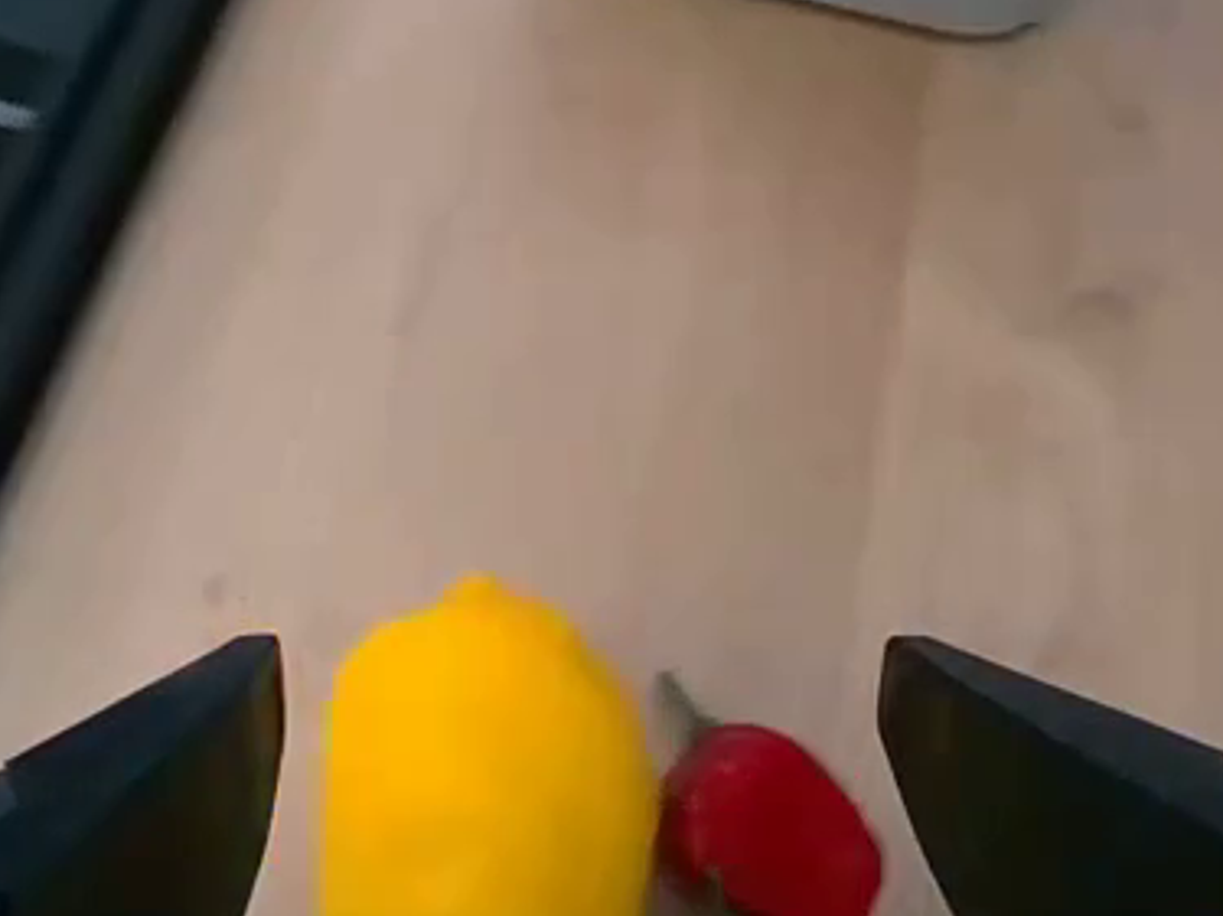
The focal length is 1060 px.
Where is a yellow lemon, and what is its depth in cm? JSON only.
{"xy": [484, 767], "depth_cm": 13.0}
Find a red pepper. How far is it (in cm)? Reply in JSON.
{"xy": [768, 845], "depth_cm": 15.4}
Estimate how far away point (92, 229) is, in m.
0.21
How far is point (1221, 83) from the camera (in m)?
0.23
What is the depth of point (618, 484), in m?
0.20
